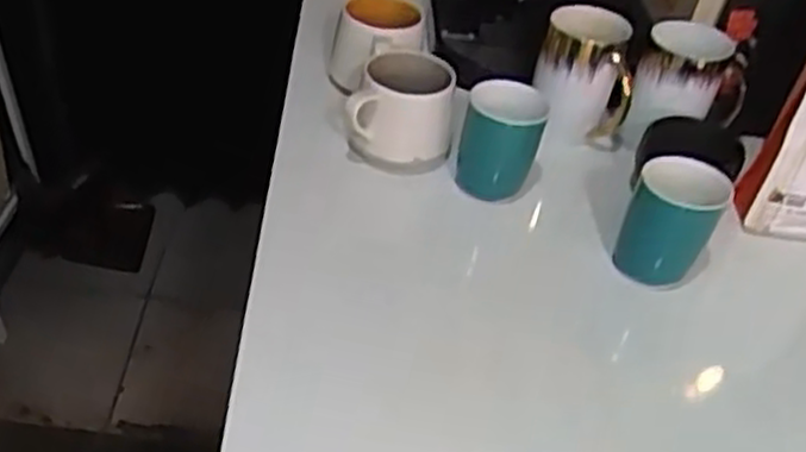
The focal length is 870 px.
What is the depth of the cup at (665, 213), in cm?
67.1
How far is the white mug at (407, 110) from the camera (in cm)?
76.1
